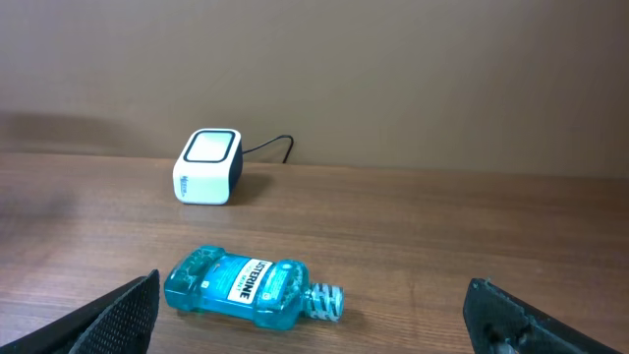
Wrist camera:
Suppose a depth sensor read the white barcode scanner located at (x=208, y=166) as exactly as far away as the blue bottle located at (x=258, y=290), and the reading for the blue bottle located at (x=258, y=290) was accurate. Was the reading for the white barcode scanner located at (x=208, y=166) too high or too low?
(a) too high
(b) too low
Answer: (b)
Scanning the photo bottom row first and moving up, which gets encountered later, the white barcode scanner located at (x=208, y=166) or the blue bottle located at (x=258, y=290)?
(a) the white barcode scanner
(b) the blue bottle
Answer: (a)
